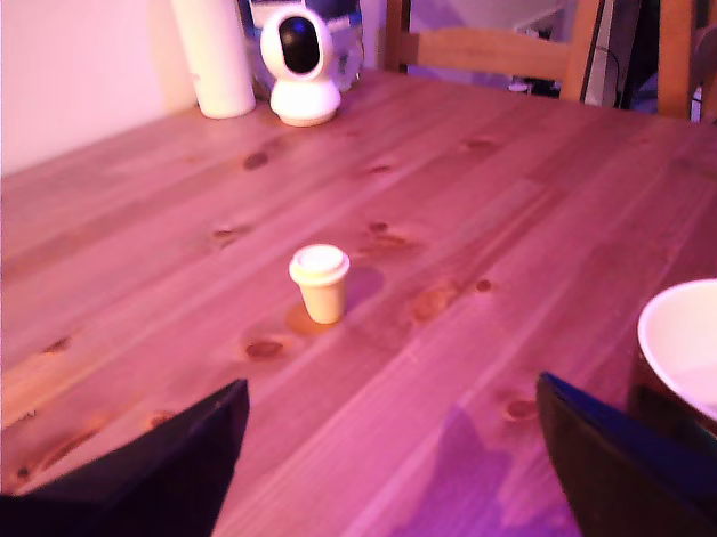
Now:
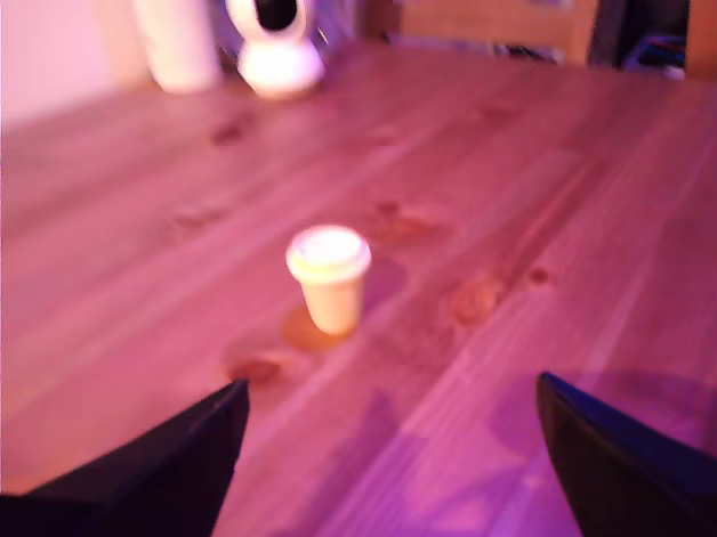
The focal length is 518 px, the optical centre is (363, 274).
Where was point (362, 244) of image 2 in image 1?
[344, 257]
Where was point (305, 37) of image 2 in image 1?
[325, 75]
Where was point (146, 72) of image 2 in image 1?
[193, 100]
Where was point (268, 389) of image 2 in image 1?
[273, 360]
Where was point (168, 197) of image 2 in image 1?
[207, 213]
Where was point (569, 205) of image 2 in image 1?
[522, 229]
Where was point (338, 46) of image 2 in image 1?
[358, 78]
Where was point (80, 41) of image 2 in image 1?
[139, 76]
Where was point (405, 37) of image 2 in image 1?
[421, 65]
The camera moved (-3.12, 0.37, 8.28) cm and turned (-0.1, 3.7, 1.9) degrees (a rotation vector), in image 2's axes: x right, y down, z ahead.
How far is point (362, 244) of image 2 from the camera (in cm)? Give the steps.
In image 1: (344, 257)
Lens distortion: small
Corrected for the turn = (344, 257) rotated by (0.1, -3.7, -1.9) degrees = (310, 257)
Disparity in x = 310 - 362 = -52 px
Pixels from centre = 310 - 363 = -53 px
Depth = (focal length × move right - pixels from centre × move ahead) / disparity = (518 × (-3.12) - (-53) × 8.28) / (-52) = (-1616.16 - (-438.84)) / (-52) = -1177.32 / (-52) = 22.6 cm
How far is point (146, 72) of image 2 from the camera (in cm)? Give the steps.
In image 1: (193, 100)
Lens distortion: small
Corrected for the turn = (193, 100) rotated by (0.1, -3.7, -1.9) degrees = (149, 101)
Disparity in y = 101 - 72 = 29 px
Pixels from centre = 101 - 274 = -173 px
Depth = (focal length × move down - pixels from centre × move ahead) / disparity = (518 × 0.37 - (-173) × 8.28) / 29 = (191.66 - (-1432.44)) / 29 = 1624.1 / 29 = 56.0 cm
